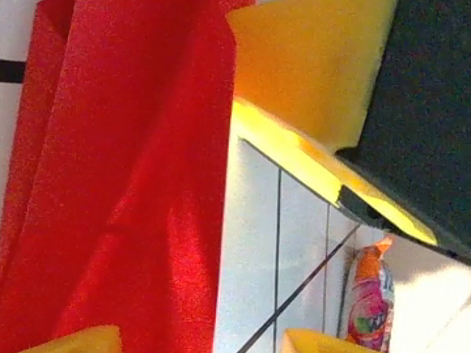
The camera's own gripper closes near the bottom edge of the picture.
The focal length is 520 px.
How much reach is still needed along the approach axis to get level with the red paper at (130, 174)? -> 1.5 in
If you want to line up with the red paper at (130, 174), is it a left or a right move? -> left
